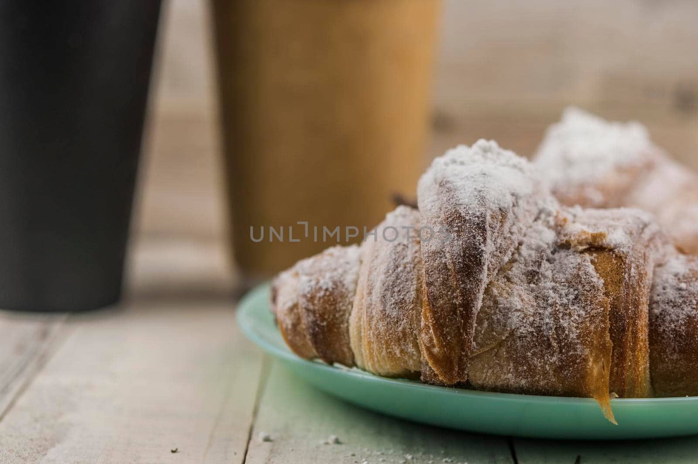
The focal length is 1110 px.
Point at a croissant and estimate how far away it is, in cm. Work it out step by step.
Position in the image: (498, 290)
Edge pixels: (278, 276), (697, 304)
Apparent span = √((697 - 278)² + (304 - 276)²) = 420 px
Actual span ≈ 11.5 cm
Distance = focal length · actual span / apparent span = 1110 · 11.5 / 420 = 30.4 cm
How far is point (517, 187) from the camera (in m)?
0.31
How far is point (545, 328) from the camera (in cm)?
29.7
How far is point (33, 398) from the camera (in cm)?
35.1
